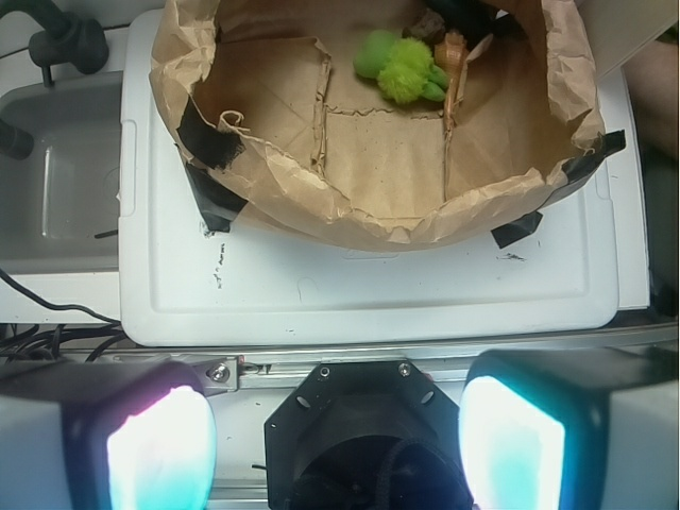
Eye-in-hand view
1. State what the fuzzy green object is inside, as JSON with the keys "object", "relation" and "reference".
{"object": "fuzzy green object", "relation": "in", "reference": "brown paper bag"}
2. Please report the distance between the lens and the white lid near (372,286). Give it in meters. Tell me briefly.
It's 0.277 meters away.
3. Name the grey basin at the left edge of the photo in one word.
Sink
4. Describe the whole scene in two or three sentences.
An open brown paper bag with black tape on it rests on a white, lid-like surface, with a fuzzy green toy and a few other items inside. To the left is a grey sink with a dark faucet, and some black cables lie below it. Along the bottom are metal rails, a black bracket and two dark gripper fingers with brightly glowing inner faces.
